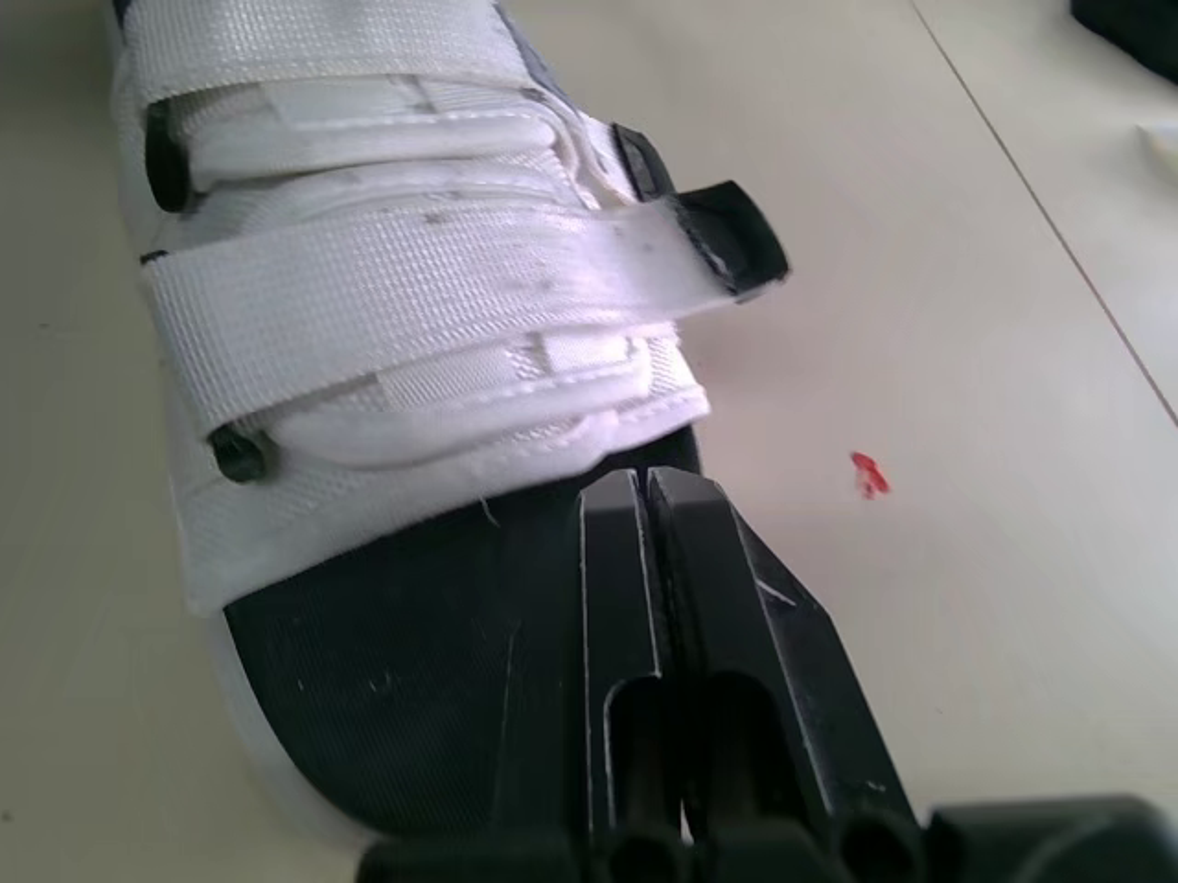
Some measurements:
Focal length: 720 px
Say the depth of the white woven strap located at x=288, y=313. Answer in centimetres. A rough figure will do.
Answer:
10 cm
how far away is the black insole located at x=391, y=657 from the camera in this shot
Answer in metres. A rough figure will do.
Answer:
0.10 m
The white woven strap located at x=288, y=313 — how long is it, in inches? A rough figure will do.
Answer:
4 in
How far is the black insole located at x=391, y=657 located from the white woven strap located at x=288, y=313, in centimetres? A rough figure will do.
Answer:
5 cm
